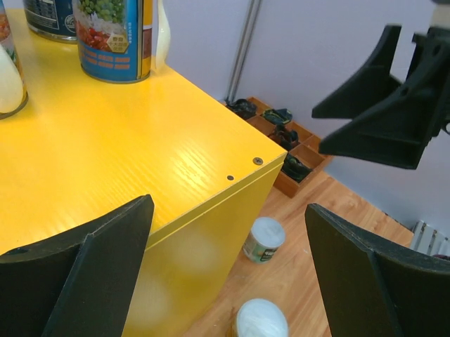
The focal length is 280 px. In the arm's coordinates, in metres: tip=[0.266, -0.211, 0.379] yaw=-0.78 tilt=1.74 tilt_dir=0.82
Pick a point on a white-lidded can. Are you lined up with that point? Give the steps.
White-lidded can: pixel (260, 319)
Spot straight below the gripper: (220, 229)
Offset right in the image ≈ 0.104 m
Offset up in the image ≈ 0.057 m (measured parallel to the ground, though from here the point appears below the landing spot)
Image right, in the arm's axes = (cos(yaw), sin(yaw)) = (cos(-0.78), sin(-0.78)) = (0.711, -0.703)
Image up, in the arm's axes = (-sin(yaw), cos(yaw)) = (0.703, 0.711)
Move = offset right × image right + offset up × image up = 0.104 × (0.711, -0.703) + 0.057 × (0.703, 0.711) = (0.114, -0.033) m
Goal = tip + move = (0.266, -0.211) + (0.114, -0.033) = (0.380, -0.244) m
Length of the move = √(0.114² + (-0.033)²) = 0.119 m
Lined up (within 0.02 m)? 0.119 ≥ 0.02, so no
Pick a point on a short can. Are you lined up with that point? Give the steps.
Short can: pixel (113, 27)
Spot straight below the gripper: (220, 229)
Offset right in the image ≈ -0.105 m
Offset up in the image ≈ 0.138 m
Image right, in the arm's axes = (cos(yaw), sin(yaw)) = (cos(-0.78), sin(-0.78)) = (0.711, -0.703)
Image up, in the arm's axes = (-sin(yaw), cos(yaw)) = (0.703, 0.711)
Move = offset right × image right + offset up × image up = -0.105 × (0.711, -0.703) + 0.138 × (0.703, 0.711) = (0.022, 0.172) m
Goal = tip + move = (0.266, -0.211) + (0.022, 0.172) = (0.288, -0.039) m
Length of the move = √(0.022² + 0.172²) = 0.173 m
Lined up (within 0.02 m)? 0.173 ≥ 0.02, so no
